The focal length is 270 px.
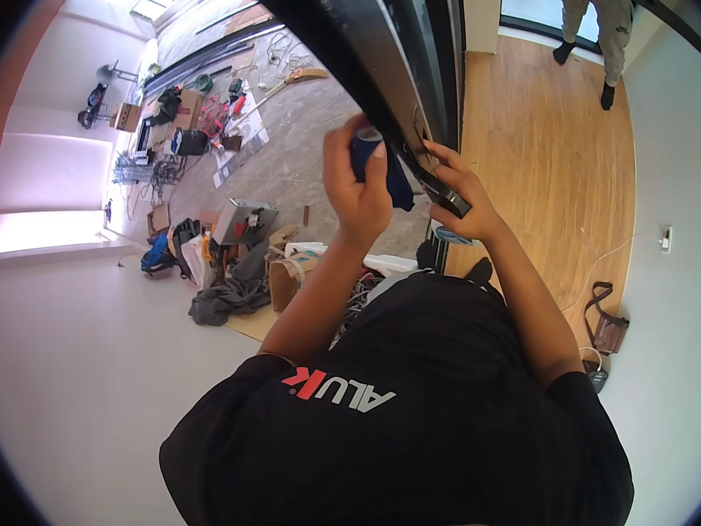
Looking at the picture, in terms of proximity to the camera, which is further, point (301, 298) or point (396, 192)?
point (301, 298)

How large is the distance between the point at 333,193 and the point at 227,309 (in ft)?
5.118

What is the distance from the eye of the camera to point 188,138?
1.903m

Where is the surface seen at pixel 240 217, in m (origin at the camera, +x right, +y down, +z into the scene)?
(-0.687, -0.277, 1.574)

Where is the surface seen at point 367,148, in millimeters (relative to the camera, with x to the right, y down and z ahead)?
(16, -108, 240)

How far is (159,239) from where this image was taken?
2320mm

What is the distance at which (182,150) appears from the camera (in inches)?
75.12

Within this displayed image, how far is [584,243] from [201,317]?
2166 millimetres

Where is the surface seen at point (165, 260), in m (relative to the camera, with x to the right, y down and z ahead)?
(-1.689, -0.015, 2.043)

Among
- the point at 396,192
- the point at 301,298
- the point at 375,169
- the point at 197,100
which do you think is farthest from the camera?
the point at 197,100

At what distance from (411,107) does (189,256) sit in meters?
1.998

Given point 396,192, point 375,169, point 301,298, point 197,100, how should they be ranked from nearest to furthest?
point 375,169 → point 396,192 → point 301,298 → point 197,100

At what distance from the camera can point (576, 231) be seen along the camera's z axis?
3.372ft

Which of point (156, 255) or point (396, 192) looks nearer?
point (396, 192)

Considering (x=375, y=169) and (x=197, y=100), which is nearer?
(x=375, y=169)

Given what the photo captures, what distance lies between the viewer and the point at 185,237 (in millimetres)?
1957

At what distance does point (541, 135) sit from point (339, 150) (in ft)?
4.615

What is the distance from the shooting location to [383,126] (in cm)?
23.3

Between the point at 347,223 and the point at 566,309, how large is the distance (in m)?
1.424

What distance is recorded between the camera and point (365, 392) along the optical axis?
212 mm

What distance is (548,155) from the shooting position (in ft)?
3.426

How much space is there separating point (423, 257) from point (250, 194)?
4.565 feet

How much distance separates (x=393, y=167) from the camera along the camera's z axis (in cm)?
26.2
